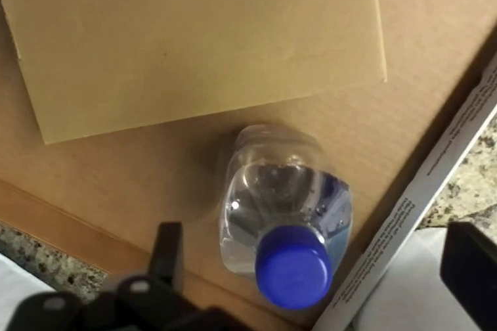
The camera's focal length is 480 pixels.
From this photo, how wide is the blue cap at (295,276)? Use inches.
About 1in, judging by the image.
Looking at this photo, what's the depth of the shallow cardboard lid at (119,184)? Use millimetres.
I'd estimate 367mm.
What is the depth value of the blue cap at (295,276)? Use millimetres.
Roughly 186mm.
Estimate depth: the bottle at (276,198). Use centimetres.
It's about 22cm away.
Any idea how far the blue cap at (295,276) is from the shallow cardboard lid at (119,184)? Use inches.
Somewhere around 8in.
